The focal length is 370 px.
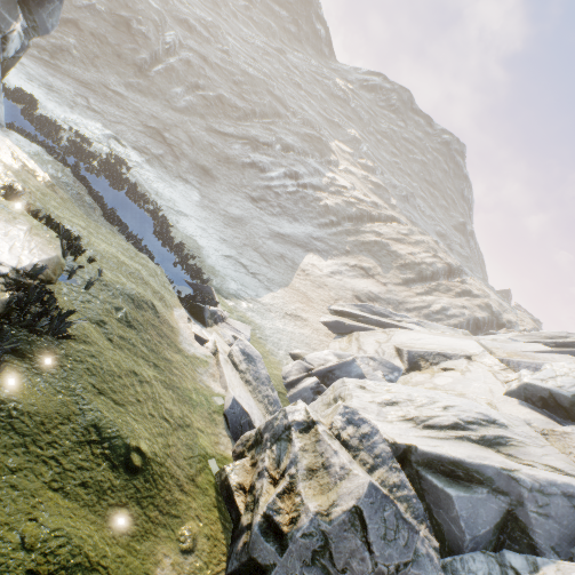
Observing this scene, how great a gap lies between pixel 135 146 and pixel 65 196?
45.4ft

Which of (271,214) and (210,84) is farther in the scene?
(210,84)

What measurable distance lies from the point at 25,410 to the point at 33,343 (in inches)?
40.8

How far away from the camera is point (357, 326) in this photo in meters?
21.1

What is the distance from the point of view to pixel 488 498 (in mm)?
6687

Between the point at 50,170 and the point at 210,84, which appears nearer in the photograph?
the point at 50,170

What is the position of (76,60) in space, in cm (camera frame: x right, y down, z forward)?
(-1434, -1533, 2563)

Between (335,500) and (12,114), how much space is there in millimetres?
19102

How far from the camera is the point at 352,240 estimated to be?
33.8m

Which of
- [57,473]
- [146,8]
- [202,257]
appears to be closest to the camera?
[57,473]

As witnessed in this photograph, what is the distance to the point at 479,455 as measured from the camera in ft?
24.4

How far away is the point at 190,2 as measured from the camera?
53.2 m

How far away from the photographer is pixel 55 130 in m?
17.3

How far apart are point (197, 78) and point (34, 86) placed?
1991 cm

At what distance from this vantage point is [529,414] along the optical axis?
38.0ft

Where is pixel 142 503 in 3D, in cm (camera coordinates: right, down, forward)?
(-184, 275, 449)

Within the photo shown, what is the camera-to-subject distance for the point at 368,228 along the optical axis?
37.4 meters

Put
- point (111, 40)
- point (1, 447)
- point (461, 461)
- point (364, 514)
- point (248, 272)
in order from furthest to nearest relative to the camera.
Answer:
point (111, 40) → point (248, 272) → point (461, 461) → point (364, 514) → point (1, 447)

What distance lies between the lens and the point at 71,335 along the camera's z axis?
199 inches

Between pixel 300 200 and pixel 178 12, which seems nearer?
pixel 300 200

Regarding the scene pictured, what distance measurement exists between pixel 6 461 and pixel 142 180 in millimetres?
19333

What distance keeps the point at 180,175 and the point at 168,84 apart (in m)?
13.1

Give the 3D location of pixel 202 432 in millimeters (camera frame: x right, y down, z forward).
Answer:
(-1594, 2758, 6759)
